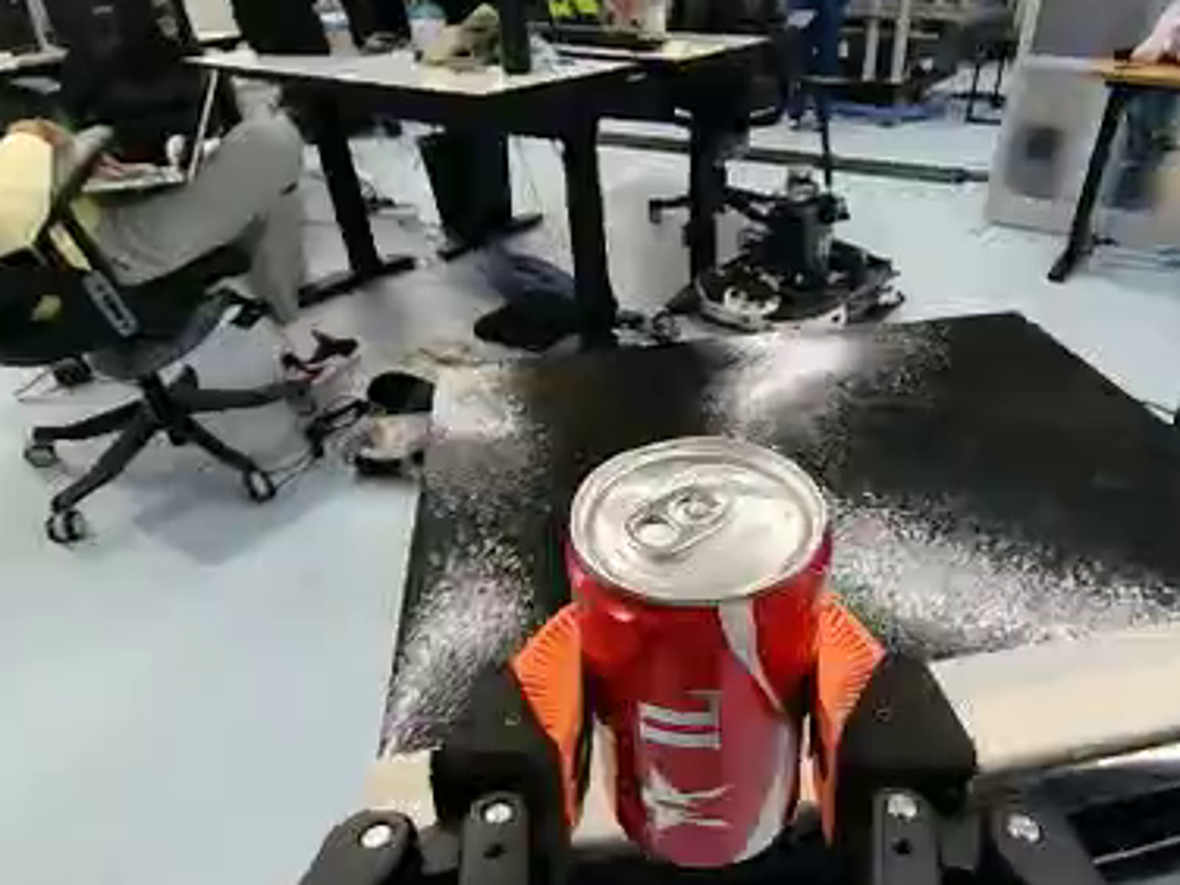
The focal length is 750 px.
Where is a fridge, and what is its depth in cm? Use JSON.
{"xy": [877, 428], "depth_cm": 48.3}
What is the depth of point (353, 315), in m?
2.659
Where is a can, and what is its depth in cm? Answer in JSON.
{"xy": [704, 644], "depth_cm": 15.6}
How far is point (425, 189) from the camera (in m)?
3.972
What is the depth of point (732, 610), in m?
0.152
